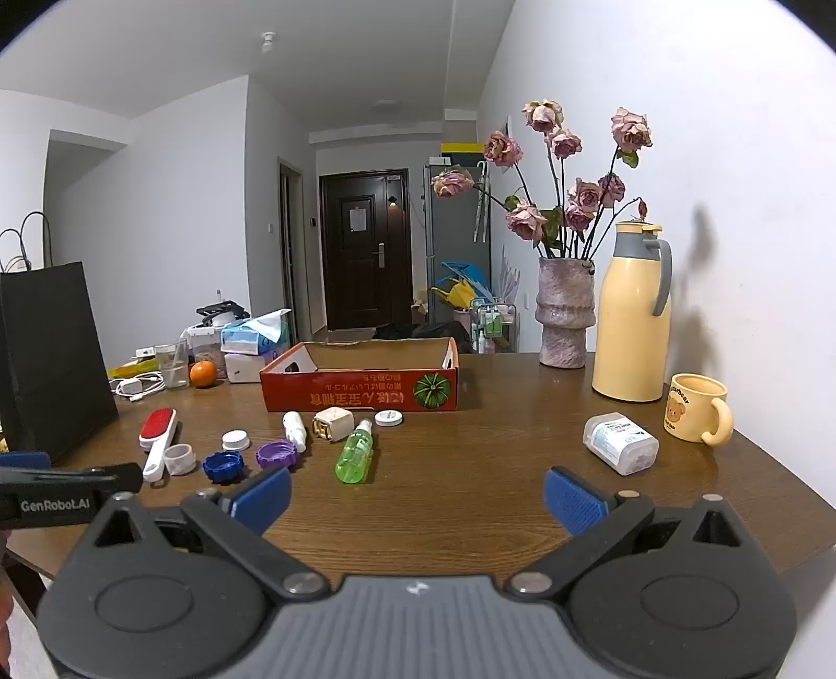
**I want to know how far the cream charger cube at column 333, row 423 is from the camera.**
about 52 cm

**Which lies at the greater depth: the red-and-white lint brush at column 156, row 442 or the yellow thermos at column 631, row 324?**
the yellow thermos

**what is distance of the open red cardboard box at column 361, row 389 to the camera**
about 61 cm

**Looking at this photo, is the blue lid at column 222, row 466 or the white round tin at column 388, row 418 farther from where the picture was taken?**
the white round tin

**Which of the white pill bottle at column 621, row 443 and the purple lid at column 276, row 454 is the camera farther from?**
the purple lid

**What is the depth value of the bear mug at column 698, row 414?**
about 45 cm

